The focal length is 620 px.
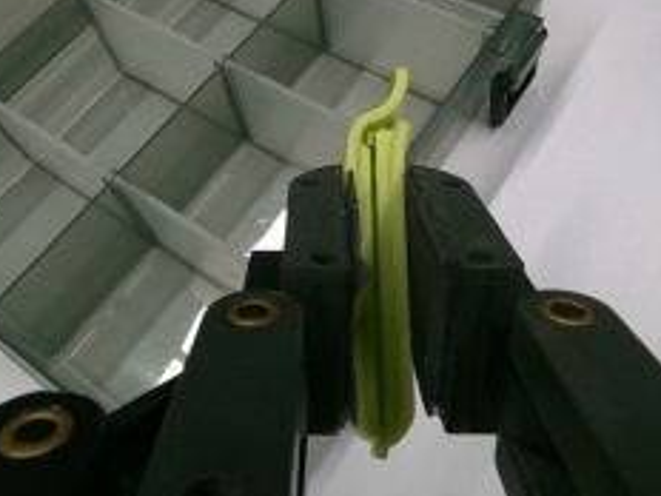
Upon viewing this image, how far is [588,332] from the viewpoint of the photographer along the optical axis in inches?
2.74

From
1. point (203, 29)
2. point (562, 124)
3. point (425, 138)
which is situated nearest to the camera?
point (425, 138)

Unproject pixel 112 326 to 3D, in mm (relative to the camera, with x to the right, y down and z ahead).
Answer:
(-67, 24, 191)

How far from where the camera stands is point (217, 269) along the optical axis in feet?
0.583

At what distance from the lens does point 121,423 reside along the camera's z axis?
0.222 feet

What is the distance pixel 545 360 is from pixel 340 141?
120mm

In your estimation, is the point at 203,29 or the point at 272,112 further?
the point at 203,29

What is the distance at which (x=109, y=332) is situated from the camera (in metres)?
0.191

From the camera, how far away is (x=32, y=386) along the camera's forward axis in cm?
18.6

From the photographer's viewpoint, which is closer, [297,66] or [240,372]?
[240,372]

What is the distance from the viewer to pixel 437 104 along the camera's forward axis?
0.217m

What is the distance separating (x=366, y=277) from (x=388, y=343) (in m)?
0.010

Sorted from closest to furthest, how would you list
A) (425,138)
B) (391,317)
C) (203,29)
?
(391,317), (425,138), (203,29)

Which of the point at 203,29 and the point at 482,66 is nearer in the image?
the point at 482,66

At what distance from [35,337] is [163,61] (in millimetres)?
97

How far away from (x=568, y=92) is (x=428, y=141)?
0.078m

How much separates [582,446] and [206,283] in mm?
151

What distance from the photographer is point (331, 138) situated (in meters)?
0.179

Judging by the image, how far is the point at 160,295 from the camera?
195 millimetres

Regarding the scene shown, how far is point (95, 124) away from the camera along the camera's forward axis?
0.225 m

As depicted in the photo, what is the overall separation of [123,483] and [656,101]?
21.3cm

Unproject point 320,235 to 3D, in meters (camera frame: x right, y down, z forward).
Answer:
(-0.001, -0.002, 0.084)

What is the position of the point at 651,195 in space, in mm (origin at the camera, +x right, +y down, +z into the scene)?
(103, -17, 196)
